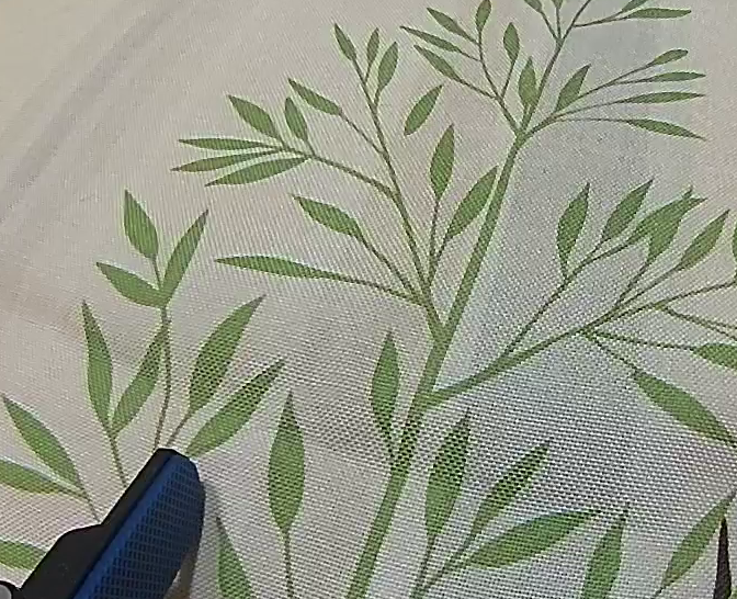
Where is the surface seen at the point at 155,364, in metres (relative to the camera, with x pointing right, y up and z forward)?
(-0.045, -0.014, 0.137)

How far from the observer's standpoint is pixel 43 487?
0.406 ft

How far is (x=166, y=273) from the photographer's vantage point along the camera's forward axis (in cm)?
14.9

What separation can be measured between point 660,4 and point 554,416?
0.479 feet

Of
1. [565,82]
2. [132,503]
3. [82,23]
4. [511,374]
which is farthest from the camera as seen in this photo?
[82,23]

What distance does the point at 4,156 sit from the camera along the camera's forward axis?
18.7 cm

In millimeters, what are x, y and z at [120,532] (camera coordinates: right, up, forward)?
(-38, -35, 93)

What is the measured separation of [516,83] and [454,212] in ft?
0.159

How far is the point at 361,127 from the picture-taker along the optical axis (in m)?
0.168

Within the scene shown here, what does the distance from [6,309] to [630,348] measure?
0.144 m

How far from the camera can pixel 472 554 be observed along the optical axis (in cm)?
10.7

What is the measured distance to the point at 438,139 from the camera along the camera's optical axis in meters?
0.162

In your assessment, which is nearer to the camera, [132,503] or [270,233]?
[132,503]

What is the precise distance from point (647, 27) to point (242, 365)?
0.151 metres

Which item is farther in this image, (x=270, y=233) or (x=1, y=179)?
(x=1, y=179)

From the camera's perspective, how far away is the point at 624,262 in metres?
0.134

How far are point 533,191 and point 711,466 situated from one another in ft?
0.239

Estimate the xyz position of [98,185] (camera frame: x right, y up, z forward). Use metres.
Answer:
(-0.074, 0.030, 0.171)

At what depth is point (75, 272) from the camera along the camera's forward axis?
0.507ft

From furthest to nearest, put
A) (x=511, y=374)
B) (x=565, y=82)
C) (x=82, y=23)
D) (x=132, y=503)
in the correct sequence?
(x=82, y=23)
(x=565, y=82)
(x=511, y=374)
(x=132, y=503)

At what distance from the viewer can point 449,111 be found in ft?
0.549

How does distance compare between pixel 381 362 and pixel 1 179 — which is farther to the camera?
pixel 1 179
